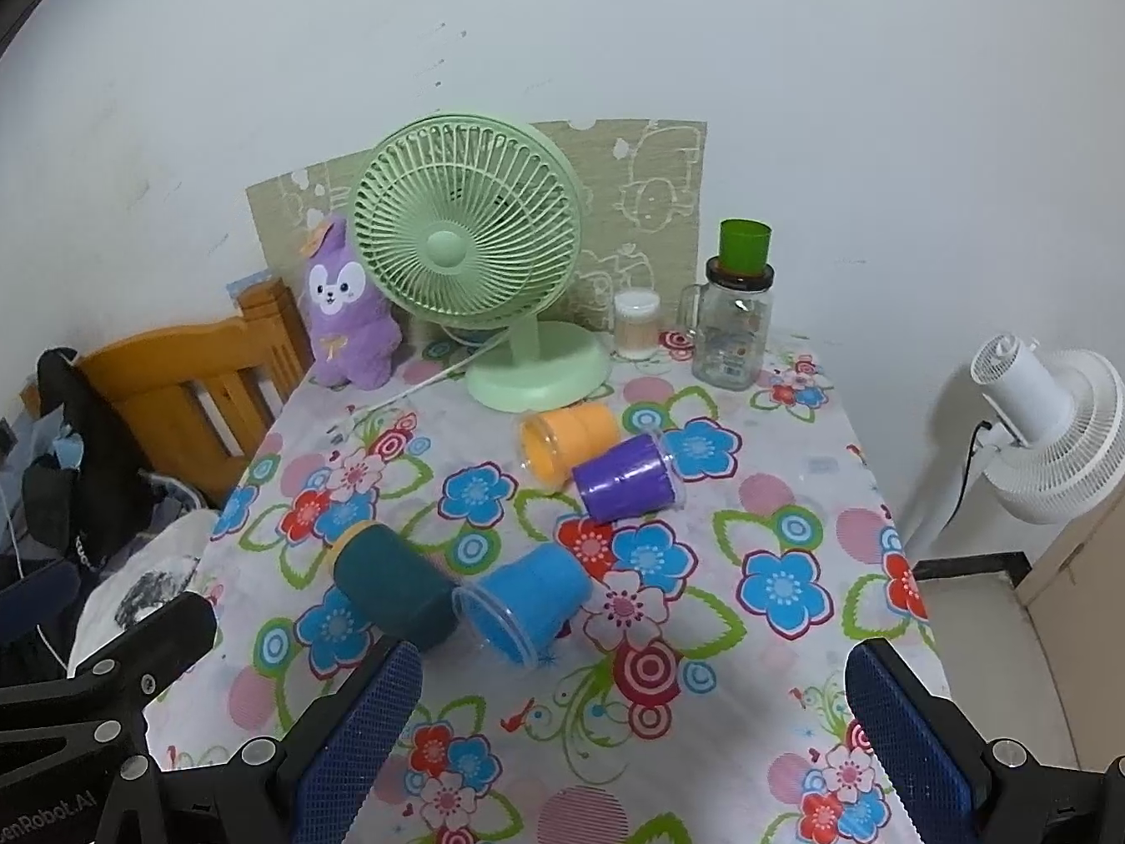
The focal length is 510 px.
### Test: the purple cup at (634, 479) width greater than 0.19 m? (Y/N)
N

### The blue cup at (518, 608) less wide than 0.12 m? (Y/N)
Y

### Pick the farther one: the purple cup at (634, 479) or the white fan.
white fan

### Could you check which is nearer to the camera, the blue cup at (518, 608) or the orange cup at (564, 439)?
blue cup

